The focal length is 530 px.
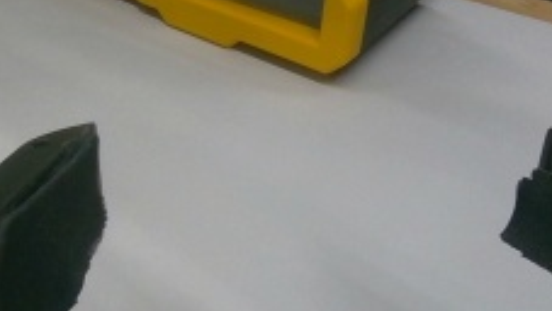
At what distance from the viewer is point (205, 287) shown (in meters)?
0.189

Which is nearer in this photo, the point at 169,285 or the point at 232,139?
the point at 169,285

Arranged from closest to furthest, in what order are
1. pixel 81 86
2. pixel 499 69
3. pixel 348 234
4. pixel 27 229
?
pixel 27 229, pixel 348 234, pixel 81 86, pixel 499 69

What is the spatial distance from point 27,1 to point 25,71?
0.092 m

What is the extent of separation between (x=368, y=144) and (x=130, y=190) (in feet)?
0.369

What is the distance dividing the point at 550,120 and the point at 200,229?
195 mm

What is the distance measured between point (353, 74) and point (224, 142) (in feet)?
0.311

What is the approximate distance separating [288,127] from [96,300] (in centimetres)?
12.3

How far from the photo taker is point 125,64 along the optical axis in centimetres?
29.7

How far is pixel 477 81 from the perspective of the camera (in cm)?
30.6

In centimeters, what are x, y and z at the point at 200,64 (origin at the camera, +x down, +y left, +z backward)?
(-5.3, 4.4, -30.2)

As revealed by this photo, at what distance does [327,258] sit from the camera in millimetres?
203

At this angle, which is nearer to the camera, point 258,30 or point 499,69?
point 258,30

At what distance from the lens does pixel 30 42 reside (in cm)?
30.9

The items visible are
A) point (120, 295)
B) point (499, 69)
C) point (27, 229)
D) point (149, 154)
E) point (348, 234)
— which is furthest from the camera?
point (499, 69)

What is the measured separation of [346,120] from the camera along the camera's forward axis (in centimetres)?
27.0

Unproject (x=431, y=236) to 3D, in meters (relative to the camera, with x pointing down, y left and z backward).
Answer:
(0.032, -0.062, -0.214)

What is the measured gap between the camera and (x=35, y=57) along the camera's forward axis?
0.297 m

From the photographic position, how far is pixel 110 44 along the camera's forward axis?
0.312 meters

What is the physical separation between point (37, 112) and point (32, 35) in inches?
3.33

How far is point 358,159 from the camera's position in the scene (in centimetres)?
24.7

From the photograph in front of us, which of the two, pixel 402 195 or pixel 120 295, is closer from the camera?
pixel 120 295

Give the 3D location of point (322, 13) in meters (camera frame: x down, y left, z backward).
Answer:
(-0.073, -0.023, -0.267)
